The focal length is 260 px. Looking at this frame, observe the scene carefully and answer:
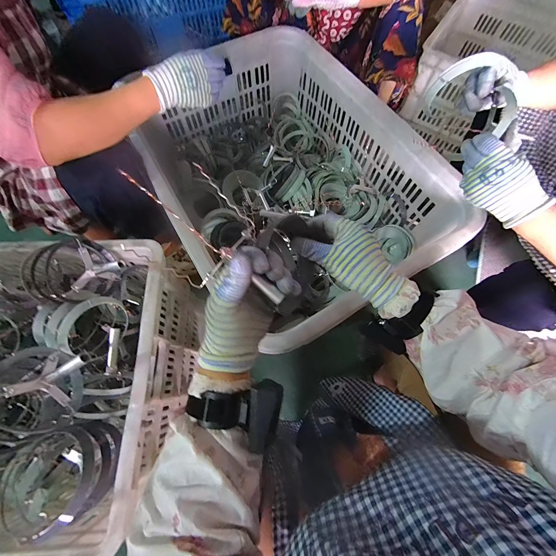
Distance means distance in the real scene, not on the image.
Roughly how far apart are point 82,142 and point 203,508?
0.58 metres

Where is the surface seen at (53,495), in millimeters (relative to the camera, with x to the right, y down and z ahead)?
(-369, 356, 421)

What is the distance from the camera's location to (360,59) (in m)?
0.83

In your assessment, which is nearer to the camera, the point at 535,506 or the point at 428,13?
the point at 535,506

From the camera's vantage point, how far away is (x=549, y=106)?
575mm

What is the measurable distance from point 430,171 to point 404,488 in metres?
0.61

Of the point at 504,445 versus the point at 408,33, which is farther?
the point at 408,33

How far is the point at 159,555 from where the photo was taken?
0.23 meters

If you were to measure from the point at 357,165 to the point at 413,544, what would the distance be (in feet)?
2.66

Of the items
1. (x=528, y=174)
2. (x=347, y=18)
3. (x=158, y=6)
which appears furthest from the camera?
(x=158, y=6)

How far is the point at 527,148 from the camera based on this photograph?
57.0 cm

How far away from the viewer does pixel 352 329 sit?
780 mm

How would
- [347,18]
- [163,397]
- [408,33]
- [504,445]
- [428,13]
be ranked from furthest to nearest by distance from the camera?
1. [428,13]
2. [347,18]
3. [408,33]
4. [163,397]
5. [504,445]

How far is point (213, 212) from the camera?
0.71 meters

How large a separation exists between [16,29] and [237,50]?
496 mm

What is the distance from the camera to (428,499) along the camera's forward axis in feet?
0.69

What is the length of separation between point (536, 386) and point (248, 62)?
990 millimetres

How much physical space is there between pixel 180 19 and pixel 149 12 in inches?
4.43

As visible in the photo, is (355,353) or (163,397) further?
(355,353)

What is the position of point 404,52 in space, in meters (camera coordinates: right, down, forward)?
(0.344, -0.614, 0.698)

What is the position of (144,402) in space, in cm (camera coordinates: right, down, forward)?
(-20.9, 19.5, 40.1)

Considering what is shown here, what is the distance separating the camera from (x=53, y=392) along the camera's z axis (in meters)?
0.34

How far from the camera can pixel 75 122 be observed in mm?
434
